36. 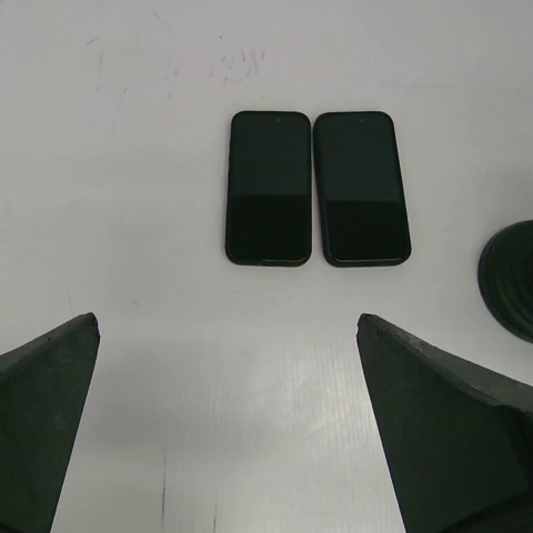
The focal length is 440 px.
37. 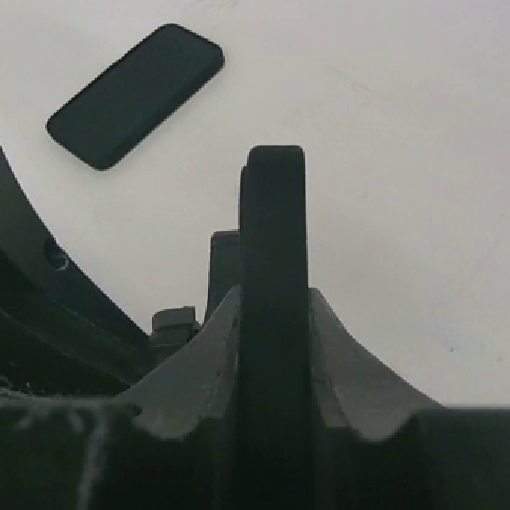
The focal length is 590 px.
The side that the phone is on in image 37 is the left.
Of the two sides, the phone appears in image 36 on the right.
